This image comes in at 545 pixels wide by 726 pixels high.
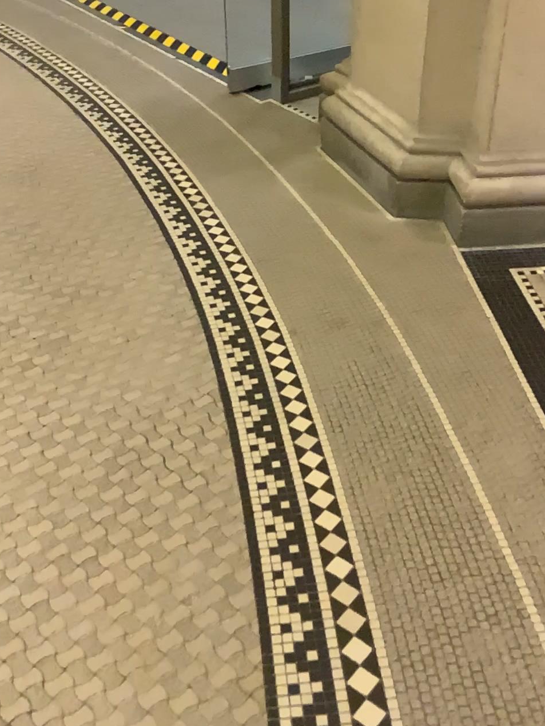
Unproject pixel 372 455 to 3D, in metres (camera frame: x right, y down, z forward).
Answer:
(0.23, 0.21, 2.08)

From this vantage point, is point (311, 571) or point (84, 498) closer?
point (311, 571)

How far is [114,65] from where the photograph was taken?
429 centimetres

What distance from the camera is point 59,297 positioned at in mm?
2640

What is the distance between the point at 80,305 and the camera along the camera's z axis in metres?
2.60

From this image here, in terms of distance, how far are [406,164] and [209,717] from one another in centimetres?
198

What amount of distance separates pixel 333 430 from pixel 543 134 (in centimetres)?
125

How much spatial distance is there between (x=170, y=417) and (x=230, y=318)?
443mm

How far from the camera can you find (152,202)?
3.13m

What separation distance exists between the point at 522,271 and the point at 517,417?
0.73 m

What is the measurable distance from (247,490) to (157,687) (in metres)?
0.49

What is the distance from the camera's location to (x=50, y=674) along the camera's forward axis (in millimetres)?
1645

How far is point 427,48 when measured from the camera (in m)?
2.80

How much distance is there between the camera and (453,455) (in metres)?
2.08

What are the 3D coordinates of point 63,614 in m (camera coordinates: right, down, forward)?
(-0.39, 0.46, 1.75)

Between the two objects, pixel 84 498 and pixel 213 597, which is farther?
pixel 84 498

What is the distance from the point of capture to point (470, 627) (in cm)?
171

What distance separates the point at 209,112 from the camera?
3805 millimetres

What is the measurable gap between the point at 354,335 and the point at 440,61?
39.1 inches

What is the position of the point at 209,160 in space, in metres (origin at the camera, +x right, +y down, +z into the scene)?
(-0.24, -0.77, 3.41)
